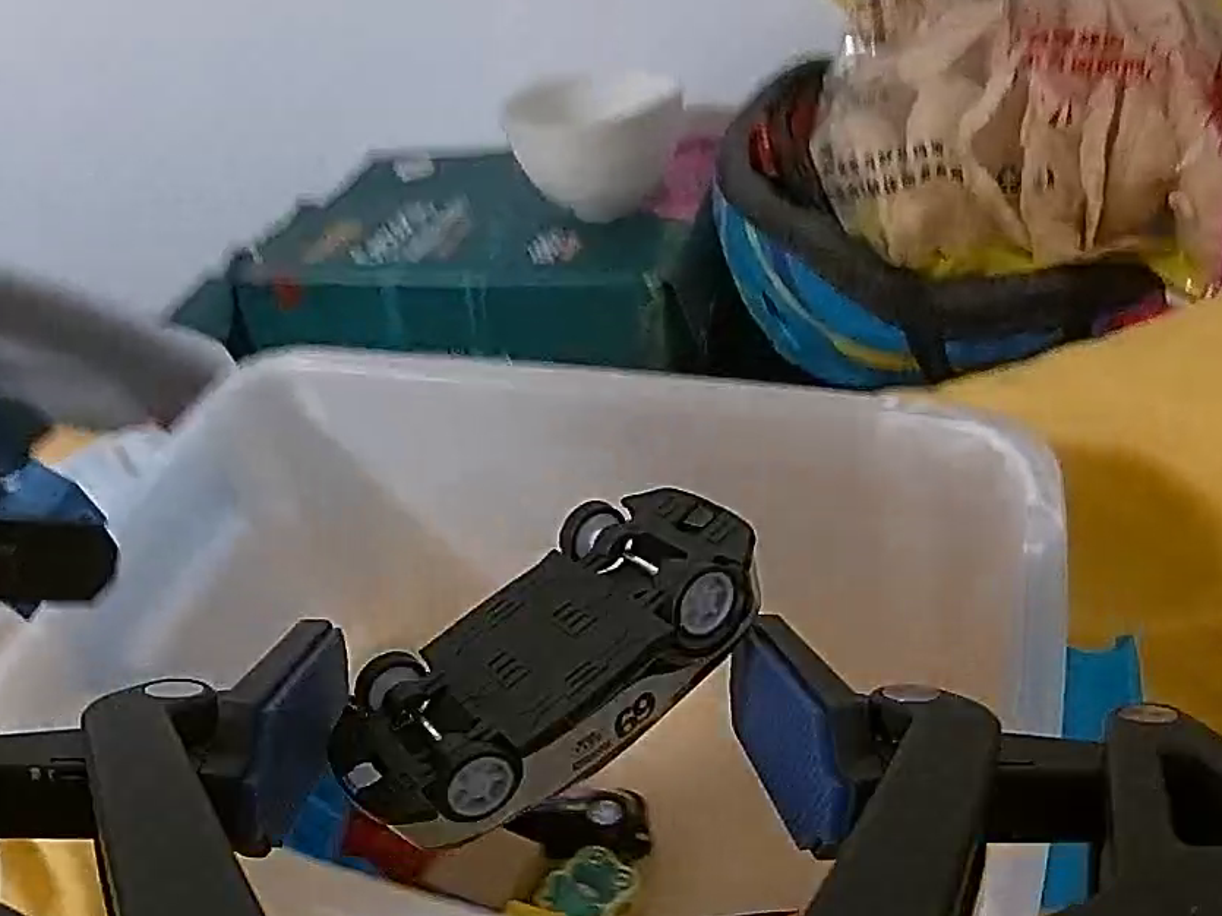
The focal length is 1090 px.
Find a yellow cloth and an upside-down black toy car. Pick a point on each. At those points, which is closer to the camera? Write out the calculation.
Yellow cloth: at (1197, 518), depth: about 32.9 cm
Upside-down black toy car: at (553, 665), depth: about 12.6 cm
Compare the depths: 12.6 < 32.9
Closer: upside-down black toy car
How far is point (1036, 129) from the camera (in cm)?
40.6
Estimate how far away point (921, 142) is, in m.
0.417
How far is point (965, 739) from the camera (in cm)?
8.5
